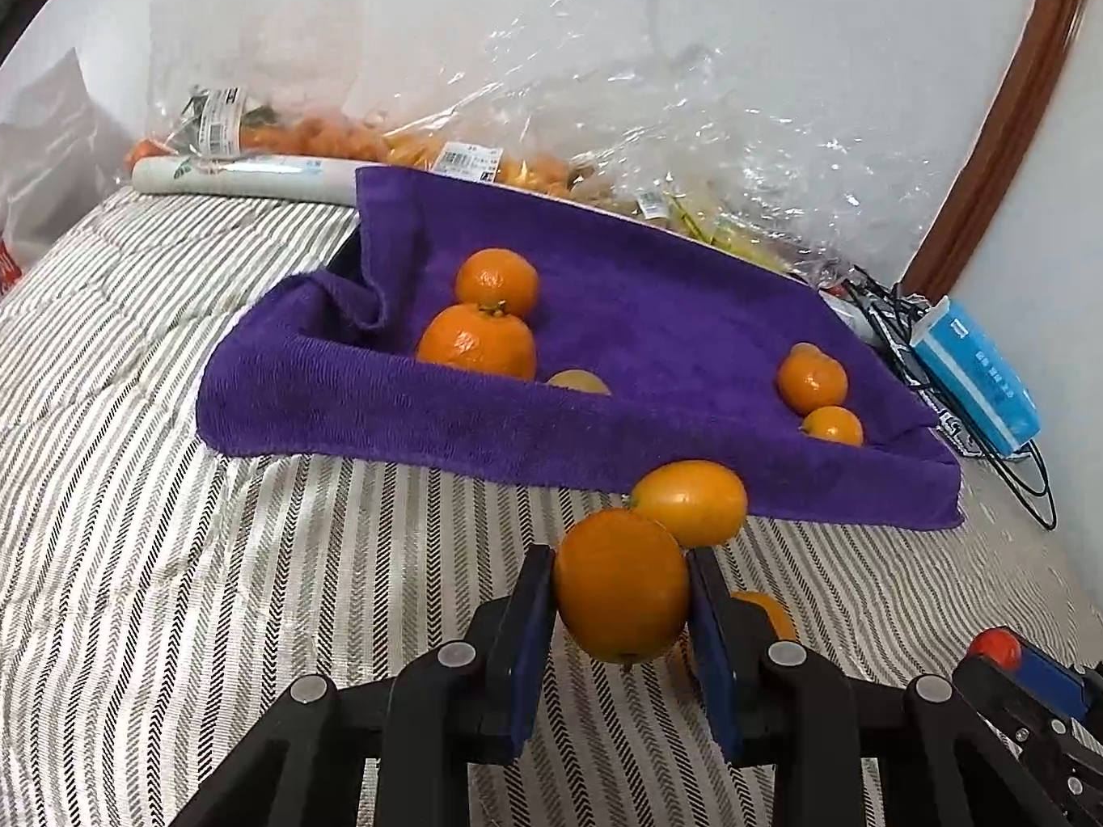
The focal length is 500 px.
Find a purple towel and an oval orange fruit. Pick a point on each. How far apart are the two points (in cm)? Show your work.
Purple towel: at (688, 330), depth ≈ 30.6 cm
Oval orange fruit: at (620, 581), depth ≈ 10.1 cm
Difference across the image ≈ 10.5 cm
Depth difference = 30.6 - 10.1 = 20.5 cm
Total distance = √(difference across the image² + depth difference²) = √(10.5² + 20.5²) = 23.0 cm
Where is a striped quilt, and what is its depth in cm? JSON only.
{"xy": [243, 552], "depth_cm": 11.4}
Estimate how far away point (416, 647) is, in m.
0.120
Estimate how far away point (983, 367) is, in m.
0.370
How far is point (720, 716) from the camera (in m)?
0.074
